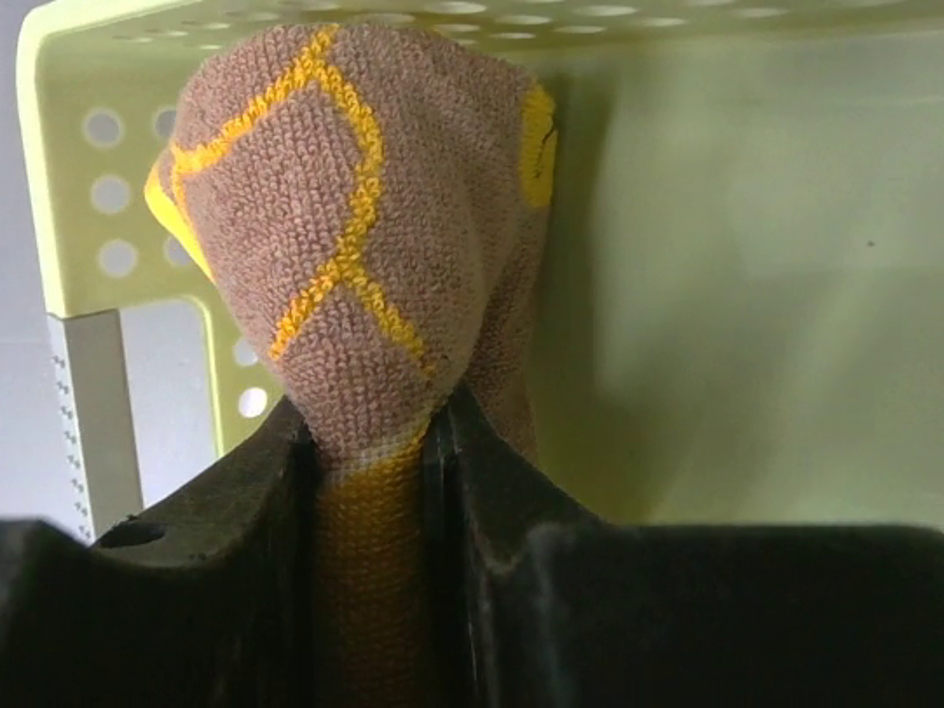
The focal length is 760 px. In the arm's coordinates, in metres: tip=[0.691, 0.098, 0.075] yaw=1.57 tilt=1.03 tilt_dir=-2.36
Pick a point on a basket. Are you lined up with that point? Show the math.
Basket: pixel (836, 49)
Going straight down, the gripper lands at: (528, 346)
Gap right in the image ~ 0.061 m
Gap up in the image ~ 0.062 m
Image right, in the arm's axes = (cos(yaw), sin(yaw)) = (cos(1.57), sin(1.57)) = (0.001, 1.000)
Image up, in the arm's axes = (-sin(yaw), cos(yaw)) = (-1.000, 0.001)
Move = gap right * image right + gap up * image up = 0.061 * (0.001, 1.000) + 0.062 * (-1.000, 0.001) = (-0.062, 0.061) m
Target = tip + move = (0.691, 0.098) + (-0.062, 0.061) = (0.629, 0.159) m
Length of the move = sqrt((-0.062)**2 + 0.061**2) = 0.087 m
Lined up (within 0.02 m)? 0.087 >= 0.02, so no
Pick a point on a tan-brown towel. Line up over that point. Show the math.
Tan-brown towel: pixel (349, 189)
Going straight down, the gripper lands at: (528, 346)
Gap right in the image ~ 0.023 m, ignoring height (the point only appears left of the landing spot because of the viewpoint)
Gap up in the image ~ 0.041 m
Image right, in the arm's axes = (cos(yaw), sin(yaw)) = (cos(1.57), sin(1.57)) = (0.001, 1.000)
Image up, in the arm's axes = (-sin(yaw), cos(yaw)) = (-1.000, 0.001)
Move = gap right * image right + gap up * image up = 0.023 * (0.001, 1.000) + 0.041 * (-1.000, 0.001) = (-0.041, 0.023) m
Target = tip + move = (0.691, 0.098) + (-0.041, 0.023) = (0.650, 0.121) m
Length of the move = sqrt((-0.041)**2 + 0.023**2) = 0.047 m
Lined up before the move (within 0.02 m)? 0.047 >= 0.02, so no
